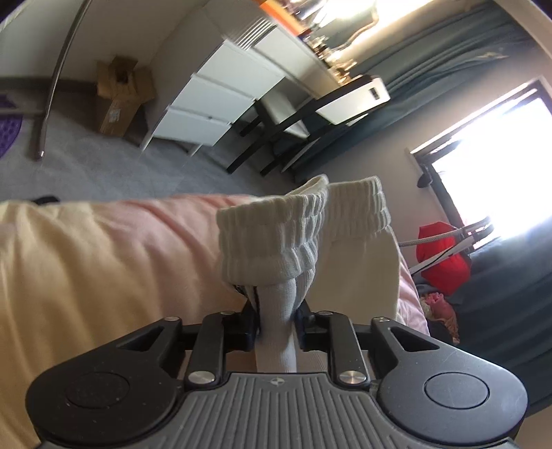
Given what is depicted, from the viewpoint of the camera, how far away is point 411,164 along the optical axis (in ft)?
5.209

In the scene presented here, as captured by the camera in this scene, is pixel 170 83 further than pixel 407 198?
No

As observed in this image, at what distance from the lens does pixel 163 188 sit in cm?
101.7

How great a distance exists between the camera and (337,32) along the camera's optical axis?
3.796ft

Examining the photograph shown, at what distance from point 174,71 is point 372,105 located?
1.023 meters

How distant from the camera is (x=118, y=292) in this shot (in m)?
0.142

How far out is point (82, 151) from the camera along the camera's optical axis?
0.757 metres

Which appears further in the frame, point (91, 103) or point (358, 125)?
point (358, 125)

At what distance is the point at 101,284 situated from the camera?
13.6 centimetres

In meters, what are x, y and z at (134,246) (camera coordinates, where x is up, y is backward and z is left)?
(-0.005, -0.172, 0.110)

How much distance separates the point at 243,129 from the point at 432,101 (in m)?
1.380

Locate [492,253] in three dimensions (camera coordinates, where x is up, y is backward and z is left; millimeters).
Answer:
(-85, -1231, -1361)

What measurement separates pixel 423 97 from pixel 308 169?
3.415 feet

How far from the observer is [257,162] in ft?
5.425

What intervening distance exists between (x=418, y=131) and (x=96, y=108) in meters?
1.954

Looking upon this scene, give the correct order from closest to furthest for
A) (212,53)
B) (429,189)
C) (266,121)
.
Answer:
(212,53), (266,121), (429,189)

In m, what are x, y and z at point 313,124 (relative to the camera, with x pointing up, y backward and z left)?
(0.788, -1.621, -0.227)

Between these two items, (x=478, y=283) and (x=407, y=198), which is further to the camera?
(x=407, y=198)

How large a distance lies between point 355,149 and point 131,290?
190.5 centimetres

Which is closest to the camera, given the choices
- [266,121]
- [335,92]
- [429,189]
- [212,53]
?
[212,53]

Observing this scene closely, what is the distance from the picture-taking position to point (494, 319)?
123.3cm

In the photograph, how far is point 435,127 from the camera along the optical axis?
145.8cm

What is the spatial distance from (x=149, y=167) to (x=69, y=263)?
1.036 m
